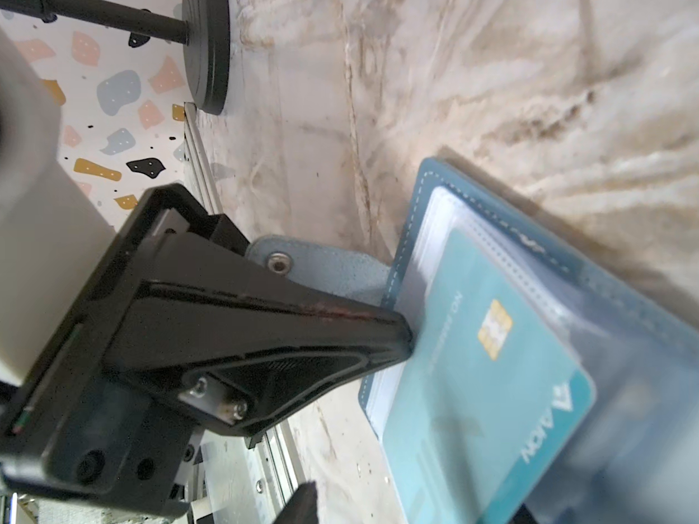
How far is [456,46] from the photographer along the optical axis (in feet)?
0.346

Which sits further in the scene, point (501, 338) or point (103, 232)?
point (103, 232)

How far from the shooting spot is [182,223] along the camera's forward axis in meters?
0.157

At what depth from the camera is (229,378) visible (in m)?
0.129

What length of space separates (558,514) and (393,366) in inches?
2.45

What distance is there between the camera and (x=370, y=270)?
5.47 inches

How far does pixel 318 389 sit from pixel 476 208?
0.265ft

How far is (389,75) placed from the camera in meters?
0.135

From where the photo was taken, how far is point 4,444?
0.102 m

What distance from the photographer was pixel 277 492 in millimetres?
300

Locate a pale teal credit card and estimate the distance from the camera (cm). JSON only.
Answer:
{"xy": [460, 420], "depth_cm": 9.0}

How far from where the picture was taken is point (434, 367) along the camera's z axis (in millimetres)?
102

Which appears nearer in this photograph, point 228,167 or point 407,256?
point 407,256

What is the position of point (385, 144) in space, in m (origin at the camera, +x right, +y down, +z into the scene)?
(0.014, -0.040, 0.139)

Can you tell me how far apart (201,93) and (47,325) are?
0.931ft

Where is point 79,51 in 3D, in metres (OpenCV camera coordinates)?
(-0.289, -0.213, 0.475)

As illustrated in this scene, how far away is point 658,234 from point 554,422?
0.038 metres

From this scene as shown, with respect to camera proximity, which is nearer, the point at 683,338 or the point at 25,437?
the point at 683,338

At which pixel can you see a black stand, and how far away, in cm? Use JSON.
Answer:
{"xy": [208, 31], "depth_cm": 31.7}
